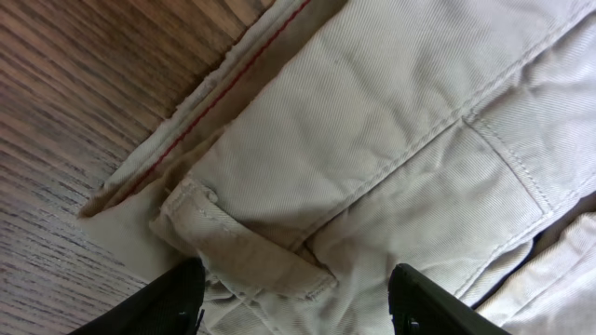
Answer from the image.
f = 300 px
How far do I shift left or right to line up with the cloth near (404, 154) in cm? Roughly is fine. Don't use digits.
right: three centimetres
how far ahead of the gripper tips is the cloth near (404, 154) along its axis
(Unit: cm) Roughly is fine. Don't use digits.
one centimetre
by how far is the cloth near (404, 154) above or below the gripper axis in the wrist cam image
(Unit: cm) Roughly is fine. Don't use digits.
up: four centimetres
